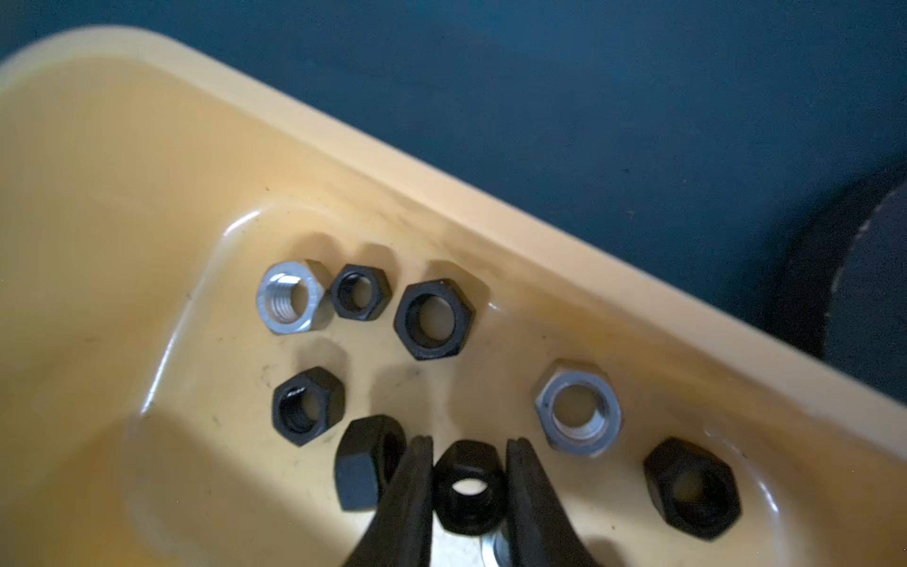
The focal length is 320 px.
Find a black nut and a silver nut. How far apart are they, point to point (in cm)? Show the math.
Black nut: pixel (694, 494), depth ≈ 9.5 cm
Silver nut: pixel (584, 440), depth ≈ 9.6 cm
Gap across the image ≈ 3.6 cm
Depth gap = 9.6 - 9.5 = 0.1 cm
Total distance = sqrt(gap across the image^2 + depth gap^2) = sqrt(3.6^2 + 0.1^2) = 3.6 cm
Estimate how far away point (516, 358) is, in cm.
11.0
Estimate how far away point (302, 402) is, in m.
0.114
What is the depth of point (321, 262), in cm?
12.2
